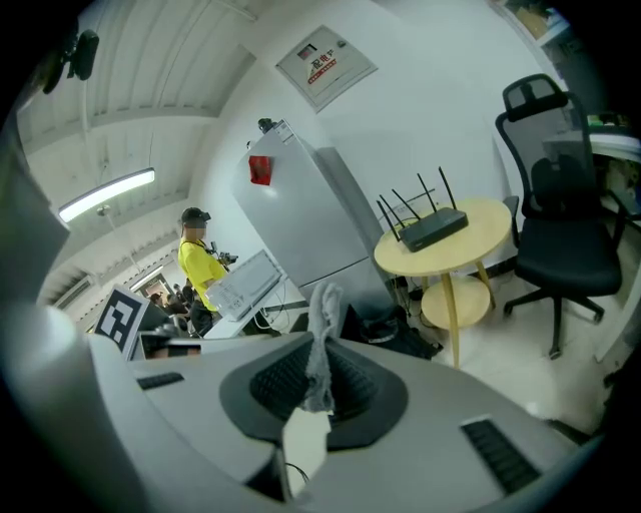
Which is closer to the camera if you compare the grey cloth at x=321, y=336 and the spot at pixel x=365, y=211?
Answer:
The grey cloth at x=321, y=336.
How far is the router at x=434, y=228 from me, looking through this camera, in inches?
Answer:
Roughly 18.5 in.
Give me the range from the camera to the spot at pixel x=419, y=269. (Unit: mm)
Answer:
Roughly 425 mm.
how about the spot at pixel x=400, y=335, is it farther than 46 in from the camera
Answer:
No.
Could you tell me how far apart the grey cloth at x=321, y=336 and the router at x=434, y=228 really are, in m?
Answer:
Roughly 0.578 m.
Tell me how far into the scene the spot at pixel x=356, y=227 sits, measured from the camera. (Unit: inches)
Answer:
Roughly 30.5 in.
